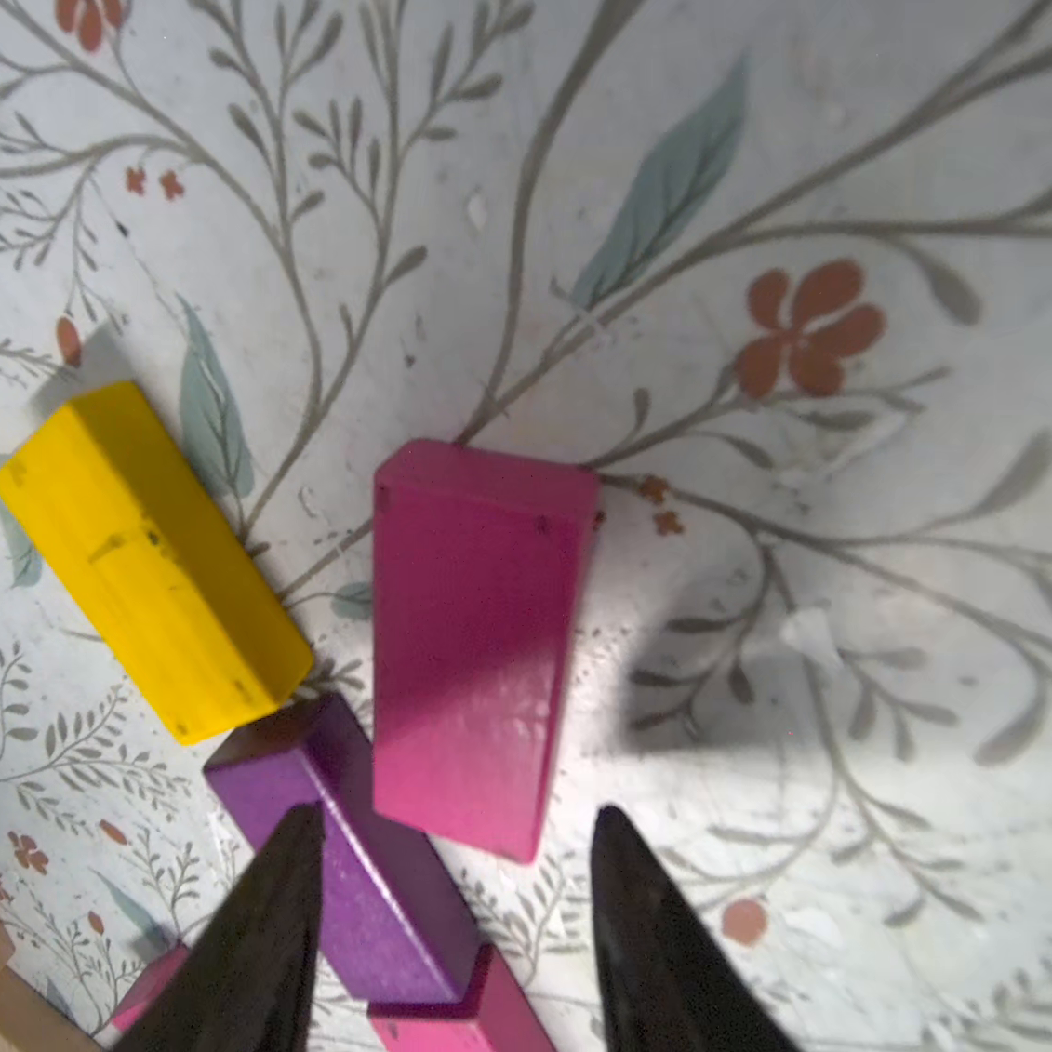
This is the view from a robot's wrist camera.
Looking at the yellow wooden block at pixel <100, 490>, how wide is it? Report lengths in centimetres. ~3.1 centimeters
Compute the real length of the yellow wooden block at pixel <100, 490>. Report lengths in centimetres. ~5.8 centimeters
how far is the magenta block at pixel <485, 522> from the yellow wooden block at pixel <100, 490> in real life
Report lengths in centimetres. ~6.7 centimeters
